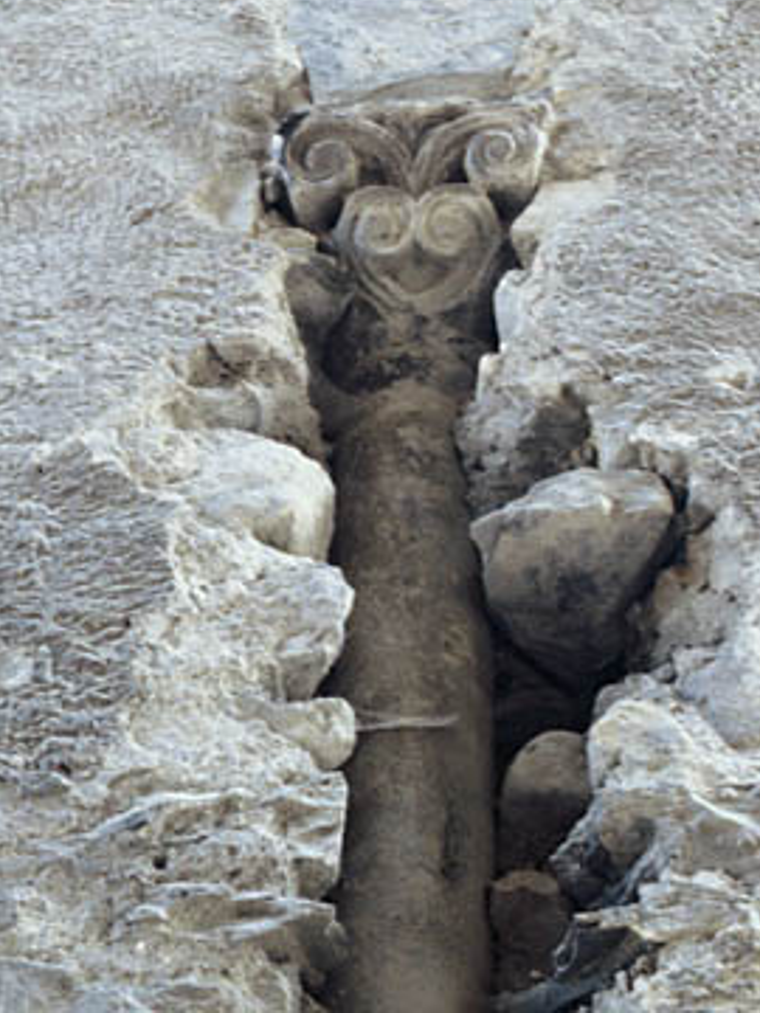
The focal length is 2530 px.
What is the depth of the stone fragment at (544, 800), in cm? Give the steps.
Edge pixels: (540, 733), (540, 865)
Actual size ~ 11.2 cm
Apparent size = 865 - 733 = 132 px
Depth = focal length * actual size / apparent size = 2530 * 11.2 / 132 = 214.7 cm
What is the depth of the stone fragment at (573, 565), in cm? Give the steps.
Edge pixels: (577, 468), (577, 687)
Actual size ~ 18.8 cm
Apparent size = 687 - 468 = 219 px
Depth = focal length * actual size / apparent size = 2530 * 18.8 / 219 = 217.2 cm
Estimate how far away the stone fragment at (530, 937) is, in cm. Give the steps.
Edge pixels: (526, 869), (526, 988)
Actual size ~ 9.9 cm
Apparent size = 988 - 869 = 119 px
Depth = focal length * actual size / apparent size = 2530 * 9.9 / 119 = 210.5 cm
